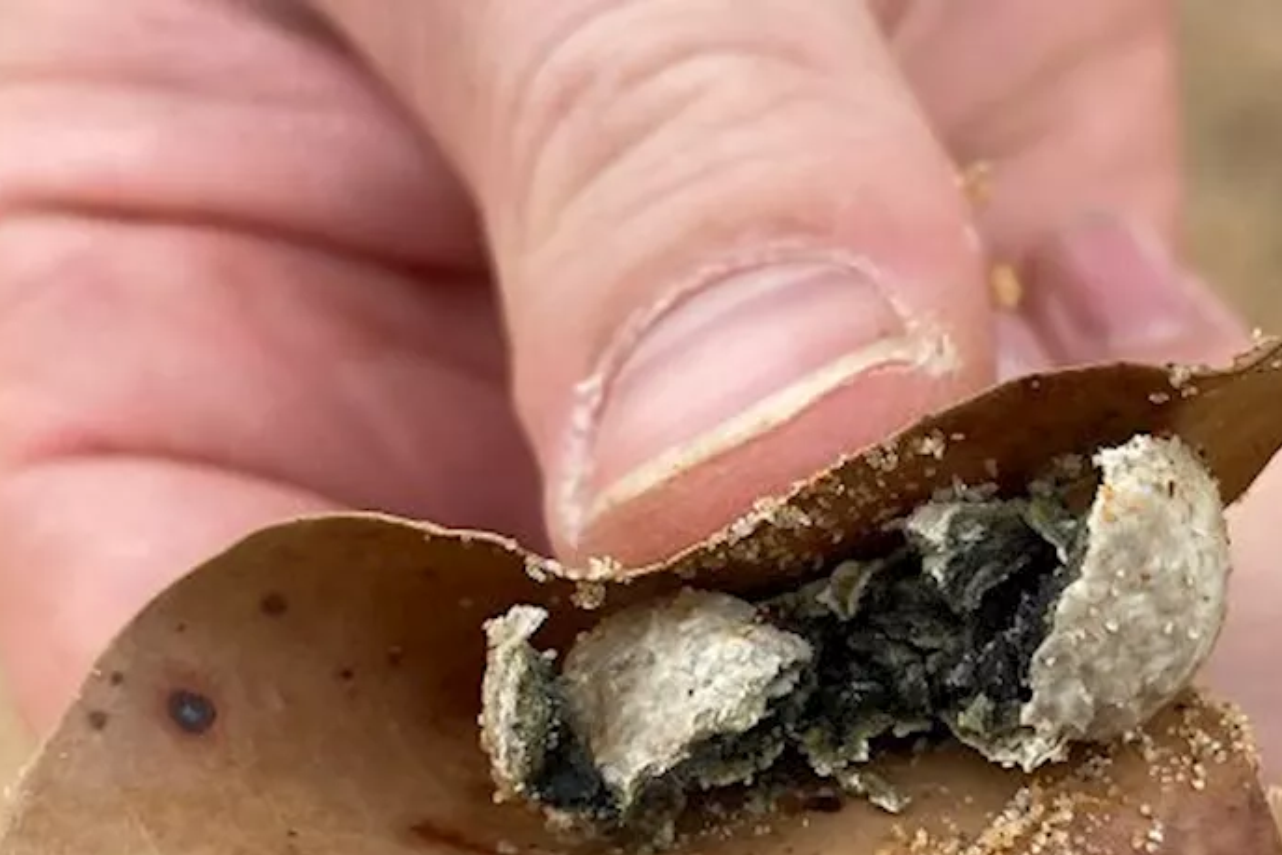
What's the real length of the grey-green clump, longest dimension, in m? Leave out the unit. 0.032
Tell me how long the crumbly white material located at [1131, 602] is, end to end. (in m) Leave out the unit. 0.014
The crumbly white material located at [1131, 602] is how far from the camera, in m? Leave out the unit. 0.152
